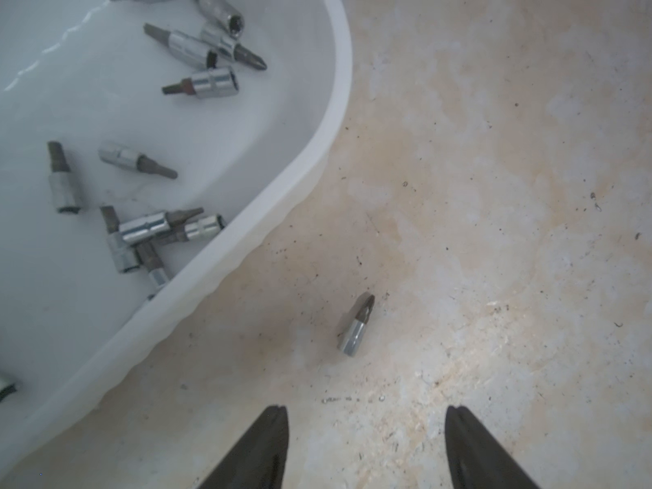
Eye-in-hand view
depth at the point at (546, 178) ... 0.147 metres
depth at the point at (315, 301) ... 0.149 metres
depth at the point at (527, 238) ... 0.146 metres
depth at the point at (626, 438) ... 0.138 metres
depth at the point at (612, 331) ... 0.141 metres
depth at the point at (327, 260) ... 0.150 metres
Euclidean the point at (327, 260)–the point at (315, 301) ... 0.022 metres
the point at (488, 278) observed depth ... 0.146 metres
